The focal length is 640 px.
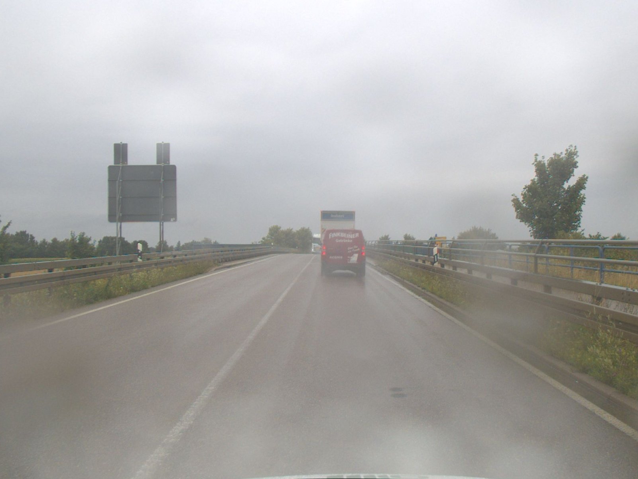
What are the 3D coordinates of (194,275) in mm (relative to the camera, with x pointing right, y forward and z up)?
(-4953, 25969, -1371)

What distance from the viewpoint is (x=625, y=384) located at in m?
6.26

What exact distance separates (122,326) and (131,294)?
6479mm

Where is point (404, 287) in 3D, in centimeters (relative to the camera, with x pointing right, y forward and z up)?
(274, 2050, -145)

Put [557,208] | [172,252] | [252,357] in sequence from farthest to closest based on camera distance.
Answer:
1. [557,208]
2. [172,252]
3. [252,357]

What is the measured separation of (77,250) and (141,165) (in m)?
8.91

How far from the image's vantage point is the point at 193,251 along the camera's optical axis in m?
29.5

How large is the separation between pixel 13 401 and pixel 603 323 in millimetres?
6280

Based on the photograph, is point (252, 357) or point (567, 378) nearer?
point (567, 378)

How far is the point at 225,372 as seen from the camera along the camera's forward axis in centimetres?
740

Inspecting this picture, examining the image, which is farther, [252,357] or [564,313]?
[564,313]

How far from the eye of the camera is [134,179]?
28.8m

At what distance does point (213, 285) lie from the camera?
2072 cm

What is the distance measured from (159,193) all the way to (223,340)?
20224 millimetres

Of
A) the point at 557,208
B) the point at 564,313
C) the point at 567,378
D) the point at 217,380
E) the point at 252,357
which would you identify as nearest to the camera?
the point at 217,380

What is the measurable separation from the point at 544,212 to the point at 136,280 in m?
22.8

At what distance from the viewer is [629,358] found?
6613 mm

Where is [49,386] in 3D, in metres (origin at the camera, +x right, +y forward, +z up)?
(-2.71, 6.62, -1.42)

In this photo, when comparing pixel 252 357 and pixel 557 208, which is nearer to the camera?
pixel 252 357

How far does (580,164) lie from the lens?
3397cm

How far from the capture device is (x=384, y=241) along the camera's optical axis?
42680mm

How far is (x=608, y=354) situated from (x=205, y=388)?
4590mm

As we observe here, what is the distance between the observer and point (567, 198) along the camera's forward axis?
33.3 metres
